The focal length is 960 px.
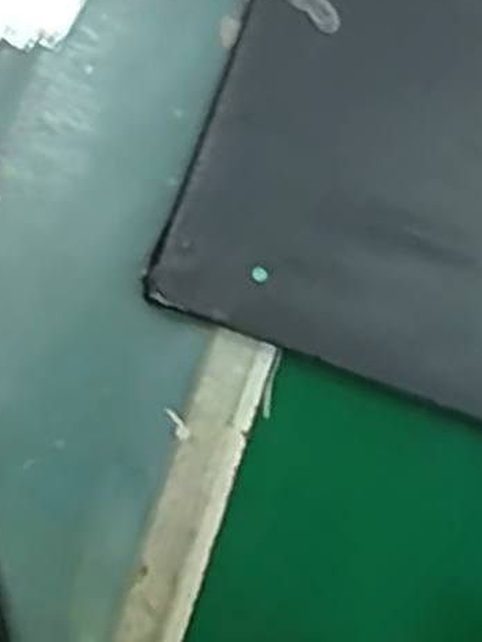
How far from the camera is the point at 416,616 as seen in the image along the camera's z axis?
2.736 ft

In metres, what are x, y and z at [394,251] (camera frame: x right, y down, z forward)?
(0.093, -0.044, 0.594)

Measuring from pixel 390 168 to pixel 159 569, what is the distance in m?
0.278

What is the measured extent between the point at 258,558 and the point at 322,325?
35.2cm

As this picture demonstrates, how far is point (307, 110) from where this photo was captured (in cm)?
60.3

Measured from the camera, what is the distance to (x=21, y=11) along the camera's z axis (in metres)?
0.602

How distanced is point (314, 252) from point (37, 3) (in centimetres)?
24.6

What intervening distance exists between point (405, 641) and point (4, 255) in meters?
0.466

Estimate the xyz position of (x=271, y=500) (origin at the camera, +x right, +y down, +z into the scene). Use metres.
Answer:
(0.025, 0.155, 0.885)

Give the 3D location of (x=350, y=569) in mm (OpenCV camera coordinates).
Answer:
(89, 205, 861)

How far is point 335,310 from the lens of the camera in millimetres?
587

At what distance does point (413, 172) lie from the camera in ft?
1.974

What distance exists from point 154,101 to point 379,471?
417 mm

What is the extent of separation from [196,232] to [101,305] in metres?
0.076

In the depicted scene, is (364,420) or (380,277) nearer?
(380,277)

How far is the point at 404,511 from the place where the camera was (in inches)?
34.13

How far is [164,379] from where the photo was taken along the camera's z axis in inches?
23.68

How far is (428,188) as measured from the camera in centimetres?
60.1

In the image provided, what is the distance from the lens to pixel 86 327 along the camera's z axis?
60.0 centimetres
